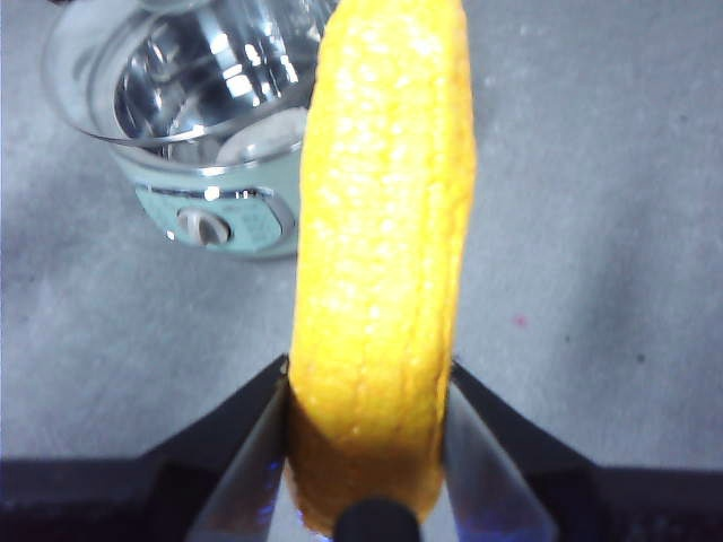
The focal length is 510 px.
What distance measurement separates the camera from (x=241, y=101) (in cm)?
50.0

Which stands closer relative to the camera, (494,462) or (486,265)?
(494,462)

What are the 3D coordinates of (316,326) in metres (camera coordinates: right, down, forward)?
(-0.011, 0.011, 0.100)

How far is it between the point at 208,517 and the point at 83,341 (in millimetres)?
442

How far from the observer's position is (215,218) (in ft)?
1.227

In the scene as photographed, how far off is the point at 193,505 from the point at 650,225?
0.455 meters

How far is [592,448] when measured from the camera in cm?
36.0

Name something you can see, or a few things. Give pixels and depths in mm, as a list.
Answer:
- pot [210,171]: 349 mm
- corn [383,260]: 97 mm

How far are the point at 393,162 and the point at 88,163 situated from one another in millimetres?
554

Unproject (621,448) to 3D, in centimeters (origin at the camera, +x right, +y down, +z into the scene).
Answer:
(17.5, 12.5, 35.7)

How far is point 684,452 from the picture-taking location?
35.2 centimetres

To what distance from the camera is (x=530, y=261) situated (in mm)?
433

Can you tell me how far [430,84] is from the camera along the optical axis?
9.7 centimetres

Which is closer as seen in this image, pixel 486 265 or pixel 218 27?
pixel 486 265

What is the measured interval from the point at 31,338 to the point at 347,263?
1.542ft

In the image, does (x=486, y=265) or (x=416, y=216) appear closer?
(x=416, y=216)

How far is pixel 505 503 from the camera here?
0.273 feet

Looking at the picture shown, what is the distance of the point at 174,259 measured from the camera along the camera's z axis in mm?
478
